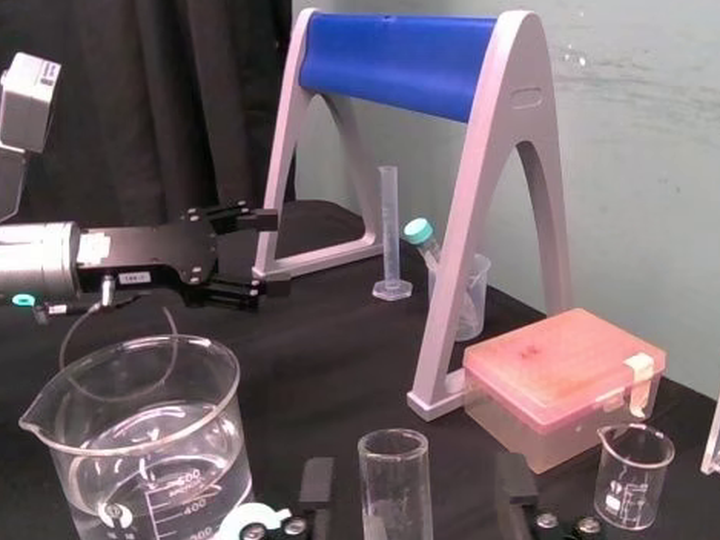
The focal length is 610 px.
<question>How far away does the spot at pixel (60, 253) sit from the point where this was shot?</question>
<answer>Approx. 16.5 inches</answer>
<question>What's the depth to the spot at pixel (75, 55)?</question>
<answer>Approx. 44.7 inches</answer>
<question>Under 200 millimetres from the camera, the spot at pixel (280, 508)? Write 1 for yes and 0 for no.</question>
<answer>0</answer>
